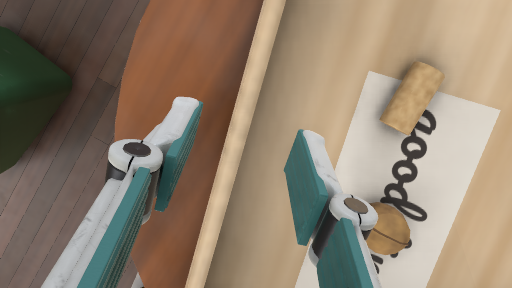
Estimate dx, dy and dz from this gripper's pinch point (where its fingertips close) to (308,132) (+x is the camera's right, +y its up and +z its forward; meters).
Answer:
(0.030, 0.010, 0.009)

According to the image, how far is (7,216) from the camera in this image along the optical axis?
938mm

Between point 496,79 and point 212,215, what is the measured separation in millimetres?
214

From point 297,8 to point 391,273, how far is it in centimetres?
20.7

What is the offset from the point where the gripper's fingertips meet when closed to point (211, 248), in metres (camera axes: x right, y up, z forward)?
(-0.022, -0.060, 0.065)

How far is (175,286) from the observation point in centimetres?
29.7

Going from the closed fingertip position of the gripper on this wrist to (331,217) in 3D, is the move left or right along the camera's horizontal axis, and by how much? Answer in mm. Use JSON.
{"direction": "right", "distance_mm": 31}

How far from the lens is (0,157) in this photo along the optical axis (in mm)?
762

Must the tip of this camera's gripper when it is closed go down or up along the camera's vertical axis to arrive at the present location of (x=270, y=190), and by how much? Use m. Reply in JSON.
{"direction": "down", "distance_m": 0.029}

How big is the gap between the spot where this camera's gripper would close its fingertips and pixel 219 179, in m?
0.061

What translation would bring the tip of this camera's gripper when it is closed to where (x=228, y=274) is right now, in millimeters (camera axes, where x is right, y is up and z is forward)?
(-15, -93, 114)

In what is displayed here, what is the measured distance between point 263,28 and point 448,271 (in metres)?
0.234

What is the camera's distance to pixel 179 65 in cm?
25.9

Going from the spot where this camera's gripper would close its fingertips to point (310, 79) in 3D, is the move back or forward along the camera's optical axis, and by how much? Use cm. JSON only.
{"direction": "forward", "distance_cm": 8.4}

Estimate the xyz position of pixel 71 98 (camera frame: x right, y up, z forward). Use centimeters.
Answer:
(-42.5, 10.5, 88.3)

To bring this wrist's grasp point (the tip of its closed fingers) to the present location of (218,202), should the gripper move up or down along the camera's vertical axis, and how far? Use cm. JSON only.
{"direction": "down", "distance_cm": 3.1}

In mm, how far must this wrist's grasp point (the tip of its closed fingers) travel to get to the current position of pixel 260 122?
91

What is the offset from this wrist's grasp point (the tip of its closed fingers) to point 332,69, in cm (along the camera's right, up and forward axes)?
(5.6, 5.4, 8.4)

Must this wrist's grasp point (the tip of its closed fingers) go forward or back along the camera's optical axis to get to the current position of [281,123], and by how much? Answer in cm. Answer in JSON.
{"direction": "forward", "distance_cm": 9.0}

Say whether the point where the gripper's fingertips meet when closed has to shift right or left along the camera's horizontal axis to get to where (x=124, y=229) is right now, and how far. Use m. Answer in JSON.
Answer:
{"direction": "left", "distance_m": 0.027}
